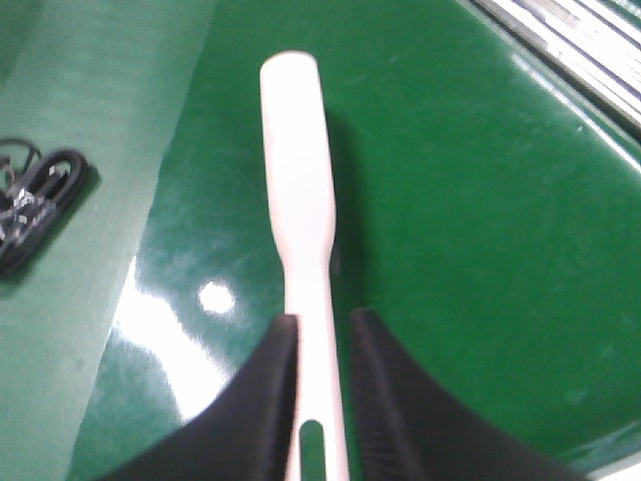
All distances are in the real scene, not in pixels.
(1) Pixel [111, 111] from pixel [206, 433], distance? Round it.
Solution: 37 centimetres
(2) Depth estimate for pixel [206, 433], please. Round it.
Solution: 7 centimetres
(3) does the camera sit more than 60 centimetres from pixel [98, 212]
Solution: no
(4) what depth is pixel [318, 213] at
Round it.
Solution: 27 centimetres
